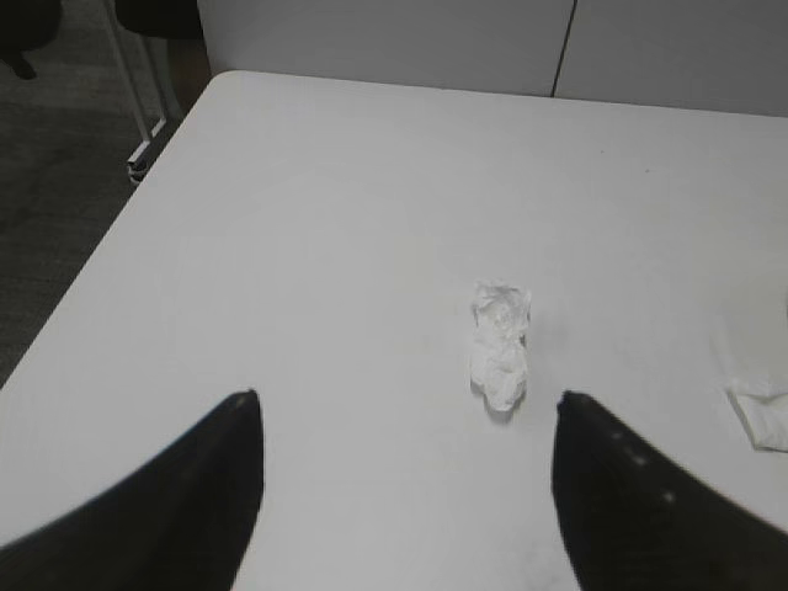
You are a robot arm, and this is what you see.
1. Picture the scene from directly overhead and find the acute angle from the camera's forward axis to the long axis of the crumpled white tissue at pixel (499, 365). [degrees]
8 deg.
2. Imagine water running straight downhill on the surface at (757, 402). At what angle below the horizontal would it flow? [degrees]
5 deg.
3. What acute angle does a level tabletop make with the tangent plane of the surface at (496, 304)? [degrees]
30 deg.
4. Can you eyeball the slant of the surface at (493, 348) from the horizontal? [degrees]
14 deg.
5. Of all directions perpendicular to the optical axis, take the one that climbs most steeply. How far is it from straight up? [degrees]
48 deg.
